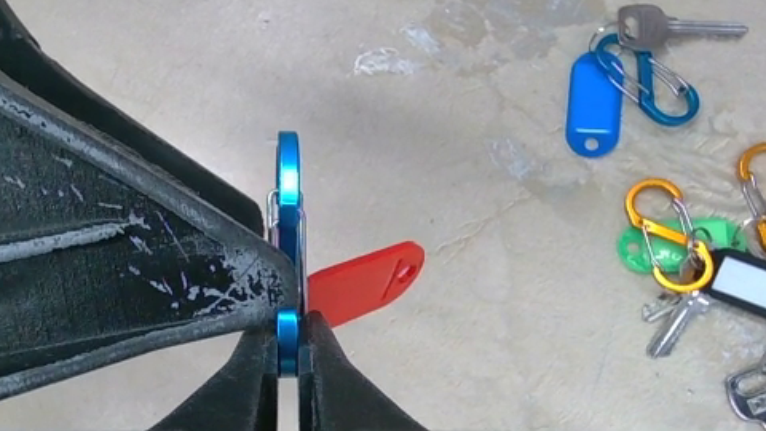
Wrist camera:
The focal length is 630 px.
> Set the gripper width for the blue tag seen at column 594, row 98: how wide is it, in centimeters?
2.2
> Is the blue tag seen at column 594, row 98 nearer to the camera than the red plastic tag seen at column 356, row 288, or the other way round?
red plastic tag
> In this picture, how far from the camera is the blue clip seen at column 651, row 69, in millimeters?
270
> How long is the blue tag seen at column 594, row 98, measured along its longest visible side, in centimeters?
4.3
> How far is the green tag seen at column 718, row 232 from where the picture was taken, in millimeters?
260
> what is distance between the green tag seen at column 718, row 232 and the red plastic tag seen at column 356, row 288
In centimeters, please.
19.2
